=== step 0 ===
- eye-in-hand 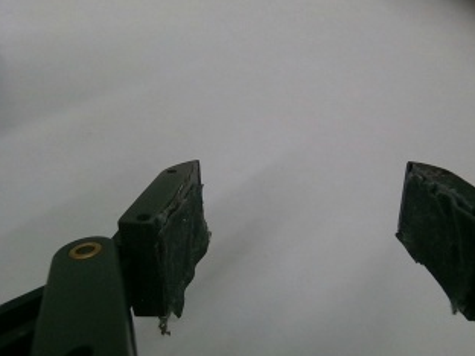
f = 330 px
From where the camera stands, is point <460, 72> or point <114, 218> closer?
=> point <114, 218>
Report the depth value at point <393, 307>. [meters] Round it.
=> 0.15 meters
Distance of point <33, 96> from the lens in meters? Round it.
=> 0.17 meters
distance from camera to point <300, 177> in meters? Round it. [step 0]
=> 0.17 meters
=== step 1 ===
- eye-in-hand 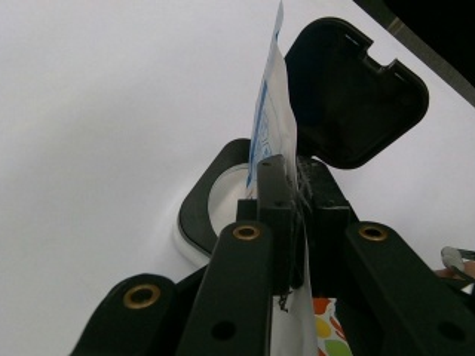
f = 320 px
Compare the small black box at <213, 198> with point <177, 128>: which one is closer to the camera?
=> the small black box at <213, 198>
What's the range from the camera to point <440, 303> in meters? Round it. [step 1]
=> 0.05 meters
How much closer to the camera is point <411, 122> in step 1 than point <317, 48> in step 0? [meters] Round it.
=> 0.06 meters
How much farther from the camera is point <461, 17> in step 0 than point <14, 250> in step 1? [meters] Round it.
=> 0.05 meters
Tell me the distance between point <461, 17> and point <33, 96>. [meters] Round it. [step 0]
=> 0.33 meters
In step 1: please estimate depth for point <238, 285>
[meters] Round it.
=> 0.06 meters
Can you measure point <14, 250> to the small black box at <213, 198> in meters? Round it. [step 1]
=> 0.15 meters
